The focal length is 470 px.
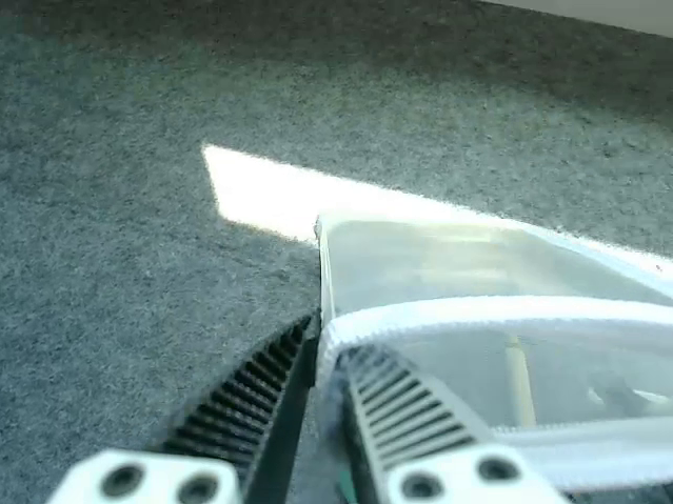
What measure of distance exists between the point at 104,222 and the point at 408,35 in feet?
0.978

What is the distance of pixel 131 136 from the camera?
0.369 metres

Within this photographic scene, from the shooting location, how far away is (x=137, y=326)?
30.3 cm

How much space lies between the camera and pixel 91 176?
1.153 feet

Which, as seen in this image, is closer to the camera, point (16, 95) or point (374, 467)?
point (374, 467)

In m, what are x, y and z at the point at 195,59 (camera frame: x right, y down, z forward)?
(-0.120, -0.164, 0.405)

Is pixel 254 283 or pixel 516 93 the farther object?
pixel 516 93

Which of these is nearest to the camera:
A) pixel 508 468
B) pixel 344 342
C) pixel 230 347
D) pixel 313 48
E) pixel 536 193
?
pixel 508 468

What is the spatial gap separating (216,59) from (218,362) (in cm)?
25.9

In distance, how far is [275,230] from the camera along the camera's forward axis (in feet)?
1.099

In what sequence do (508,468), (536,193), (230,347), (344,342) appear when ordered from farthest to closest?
(536,193), (230,347), (344,342), (508,468)

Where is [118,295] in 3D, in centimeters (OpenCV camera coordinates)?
(-14.2, 2.8, 31.2)

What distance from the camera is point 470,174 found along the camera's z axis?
1.182ft

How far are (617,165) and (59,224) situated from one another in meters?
0.413

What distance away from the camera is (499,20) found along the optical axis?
1.431ft

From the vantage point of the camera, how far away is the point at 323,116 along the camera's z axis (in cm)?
38.2

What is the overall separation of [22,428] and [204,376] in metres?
0.106

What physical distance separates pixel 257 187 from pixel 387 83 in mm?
146

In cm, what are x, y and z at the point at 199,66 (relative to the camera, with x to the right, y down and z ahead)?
(-11.5, -15.6, 40.2)

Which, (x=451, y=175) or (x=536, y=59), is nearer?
(x=451, y=175)

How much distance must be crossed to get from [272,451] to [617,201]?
348 mm

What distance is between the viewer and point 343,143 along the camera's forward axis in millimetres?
371

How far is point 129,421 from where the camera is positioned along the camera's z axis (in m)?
0.278
